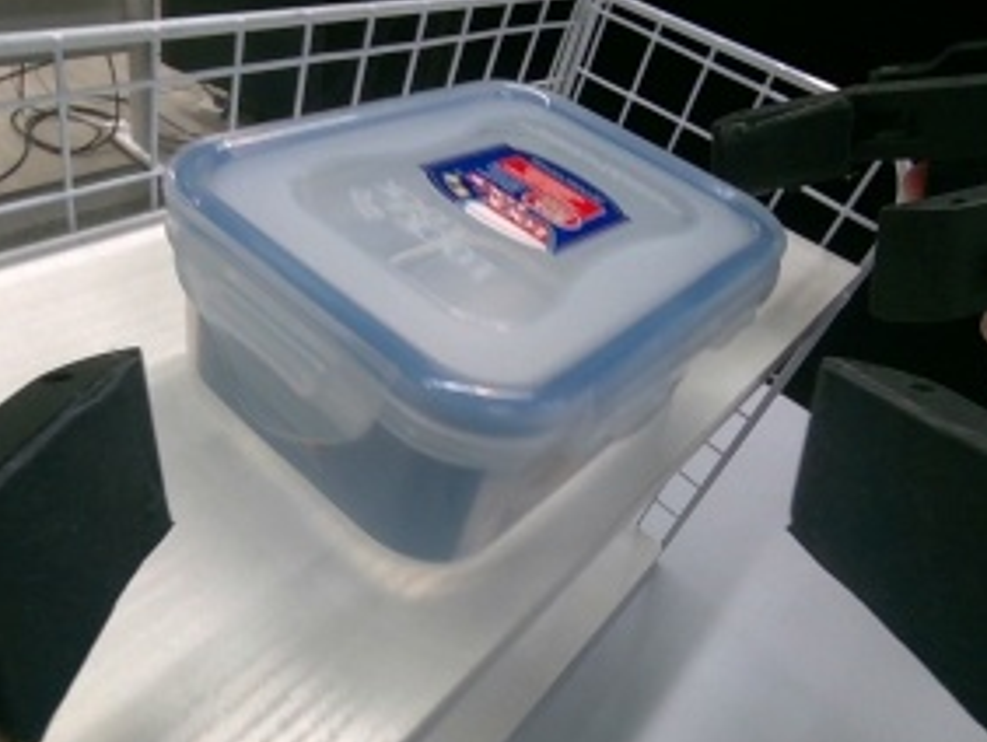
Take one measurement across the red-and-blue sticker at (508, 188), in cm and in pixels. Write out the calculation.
Actual size ≈ 3.8 cm
Endpoints: (445, 157), (595, 232)
Size in pixels = √((595 − 445)² + (232 − 157)²) = 168 px
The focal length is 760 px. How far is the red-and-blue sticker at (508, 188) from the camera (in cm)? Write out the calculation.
Distance from the camera = focal length × actual size ÷ size in pixels = 760 × 3.8 ÷ 168 = 17.2 cm
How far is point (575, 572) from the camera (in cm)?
16.1
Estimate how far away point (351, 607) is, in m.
0.140
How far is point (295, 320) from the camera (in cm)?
13.1
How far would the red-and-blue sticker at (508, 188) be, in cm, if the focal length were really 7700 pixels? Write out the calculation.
Distance from the camera = focal length × actual size ÷ size in pixels = 7700 × 3.8 ÷ 168 = 174.2 cm
